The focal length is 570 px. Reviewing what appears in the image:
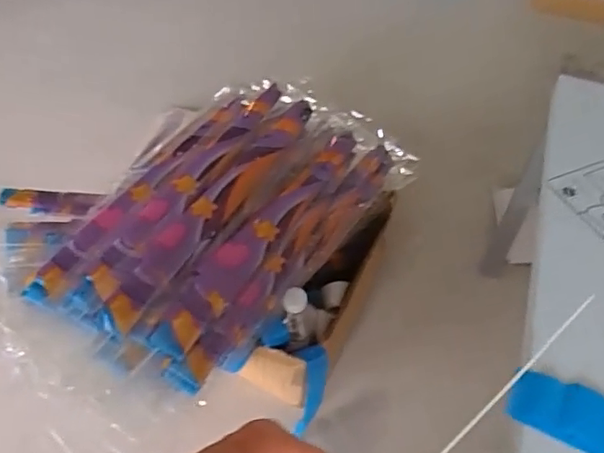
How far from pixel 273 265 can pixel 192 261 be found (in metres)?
0.11

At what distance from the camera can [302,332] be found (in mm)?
823

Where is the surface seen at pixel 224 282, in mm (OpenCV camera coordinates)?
(-98, 69, 714)

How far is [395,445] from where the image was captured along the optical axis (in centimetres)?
86.3

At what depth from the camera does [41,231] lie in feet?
2.55

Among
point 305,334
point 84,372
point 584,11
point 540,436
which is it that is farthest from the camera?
point 584,11

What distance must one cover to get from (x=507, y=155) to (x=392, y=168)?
35.2 centimetres

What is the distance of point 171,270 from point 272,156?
0.843 feet

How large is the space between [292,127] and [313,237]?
0.644ft

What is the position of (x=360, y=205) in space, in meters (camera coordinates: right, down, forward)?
(0.093, -0.034, 0.920)

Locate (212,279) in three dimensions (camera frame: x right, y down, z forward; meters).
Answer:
(-0.112, 0.066, 0.713)

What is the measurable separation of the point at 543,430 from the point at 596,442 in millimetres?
39

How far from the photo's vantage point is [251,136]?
87.4cm

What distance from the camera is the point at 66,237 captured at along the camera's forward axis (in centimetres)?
76.2

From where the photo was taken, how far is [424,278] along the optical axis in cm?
117.3

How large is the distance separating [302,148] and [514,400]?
0.54m

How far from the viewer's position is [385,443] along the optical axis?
0.87m

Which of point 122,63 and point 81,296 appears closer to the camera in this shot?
point 81,296

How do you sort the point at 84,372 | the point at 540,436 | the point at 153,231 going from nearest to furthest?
the point at 540,436
the point at 84,372
the point at 153,231

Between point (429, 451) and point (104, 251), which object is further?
point (429, 451)

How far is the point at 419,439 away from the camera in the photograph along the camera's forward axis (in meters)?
0.86

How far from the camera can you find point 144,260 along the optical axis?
70.2 centimetres

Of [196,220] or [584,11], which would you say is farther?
[584,11]
